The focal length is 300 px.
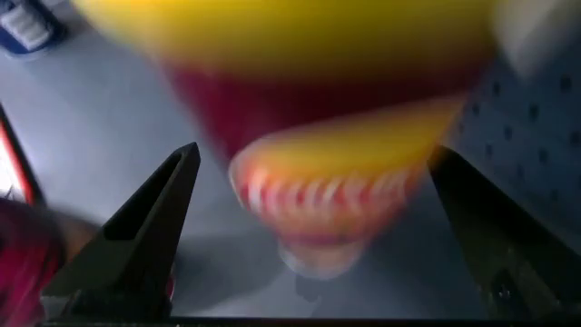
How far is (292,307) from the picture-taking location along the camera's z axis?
19.6 centimetres

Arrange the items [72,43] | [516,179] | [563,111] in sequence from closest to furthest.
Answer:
[563,111] → [516,179] → [72,43]

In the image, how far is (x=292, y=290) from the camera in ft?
0.659

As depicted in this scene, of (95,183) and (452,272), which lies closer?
(452,272)

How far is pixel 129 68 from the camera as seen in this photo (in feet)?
1.016

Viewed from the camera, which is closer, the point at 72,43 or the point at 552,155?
the point at 552,155

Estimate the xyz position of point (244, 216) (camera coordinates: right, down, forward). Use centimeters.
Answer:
(-3.3, 4.1, 22.8)

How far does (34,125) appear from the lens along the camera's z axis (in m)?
0.279

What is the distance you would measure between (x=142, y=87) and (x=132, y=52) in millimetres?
56

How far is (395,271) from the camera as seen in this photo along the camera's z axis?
0.202 m

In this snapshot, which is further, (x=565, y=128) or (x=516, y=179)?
(x=516, y=179)

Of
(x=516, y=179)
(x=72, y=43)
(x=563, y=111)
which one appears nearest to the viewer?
(x=563, y=111)

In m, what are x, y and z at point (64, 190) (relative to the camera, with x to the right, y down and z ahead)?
(-0.183, 0.023, 0.246)

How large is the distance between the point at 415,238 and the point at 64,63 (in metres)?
0.380

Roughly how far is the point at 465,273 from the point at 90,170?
30.0 centimetres

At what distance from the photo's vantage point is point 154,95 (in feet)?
0.954

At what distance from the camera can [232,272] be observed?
20.9 cm

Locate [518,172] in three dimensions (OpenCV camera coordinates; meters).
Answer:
(0.169, 0.007, 0.217)

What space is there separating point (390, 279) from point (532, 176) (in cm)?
12.6

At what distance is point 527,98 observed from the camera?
183 mm

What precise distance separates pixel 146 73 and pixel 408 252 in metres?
0.292

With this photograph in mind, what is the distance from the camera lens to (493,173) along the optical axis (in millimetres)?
233

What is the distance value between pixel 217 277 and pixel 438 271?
150 millimetres
